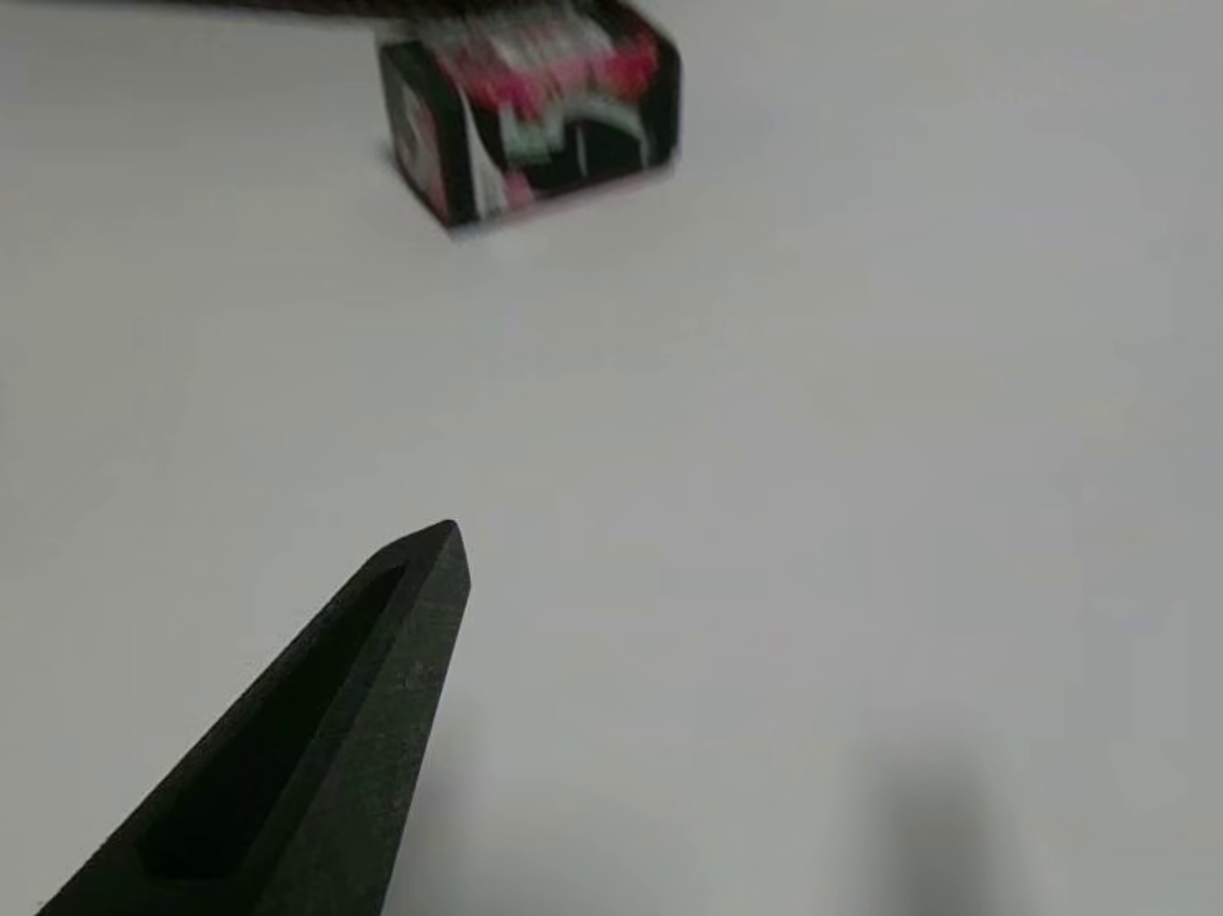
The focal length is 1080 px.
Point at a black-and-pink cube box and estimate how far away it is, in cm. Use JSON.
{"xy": [535, 80], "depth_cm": 28.7}
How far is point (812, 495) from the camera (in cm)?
26.2
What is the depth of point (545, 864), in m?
0.199
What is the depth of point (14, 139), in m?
0.320
